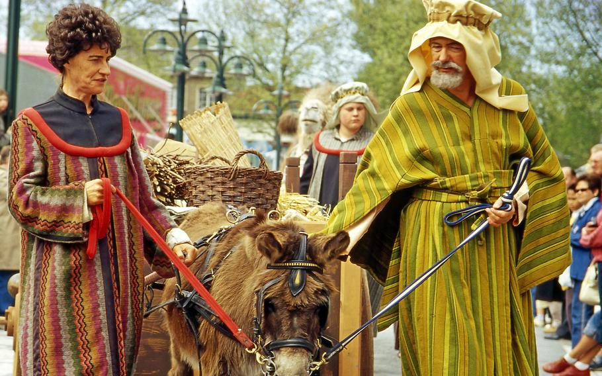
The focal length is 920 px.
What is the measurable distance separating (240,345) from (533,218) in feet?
5.62

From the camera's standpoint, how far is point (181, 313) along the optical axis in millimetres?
5207

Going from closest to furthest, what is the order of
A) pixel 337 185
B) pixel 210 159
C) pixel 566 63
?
pixel 210 159 < pixel 337 185 < pixel 566 63

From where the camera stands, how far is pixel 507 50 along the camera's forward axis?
1221 inches

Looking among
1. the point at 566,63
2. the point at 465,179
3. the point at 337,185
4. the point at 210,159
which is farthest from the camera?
the point at 566,63

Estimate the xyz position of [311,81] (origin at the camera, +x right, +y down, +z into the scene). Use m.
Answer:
(0.36, -3.68, 31.95)

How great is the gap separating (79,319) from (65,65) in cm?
112

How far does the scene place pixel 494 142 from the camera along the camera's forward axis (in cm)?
470

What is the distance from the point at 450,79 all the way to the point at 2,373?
4429mm

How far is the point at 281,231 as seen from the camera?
4379mm

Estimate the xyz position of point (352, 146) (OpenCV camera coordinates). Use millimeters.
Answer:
(495, -394, 8789)

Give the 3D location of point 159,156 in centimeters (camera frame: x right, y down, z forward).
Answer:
(-101, -22, 656)

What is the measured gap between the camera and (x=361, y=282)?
6.04m

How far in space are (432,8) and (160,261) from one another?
1.93 m

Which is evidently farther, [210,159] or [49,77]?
[49,77]

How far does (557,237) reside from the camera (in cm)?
499

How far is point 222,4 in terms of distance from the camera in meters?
34.3

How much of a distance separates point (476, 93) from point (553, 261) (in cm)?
101

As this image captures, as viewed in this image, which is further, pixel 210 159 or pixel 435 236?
pixel 210 159

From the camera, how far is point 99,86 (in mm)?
4102

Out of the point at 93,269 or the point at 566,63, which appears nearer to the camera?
the point at 93,269

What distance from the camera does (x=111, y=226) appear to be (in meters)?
4.13

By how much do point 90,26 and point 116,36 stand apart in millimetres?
172
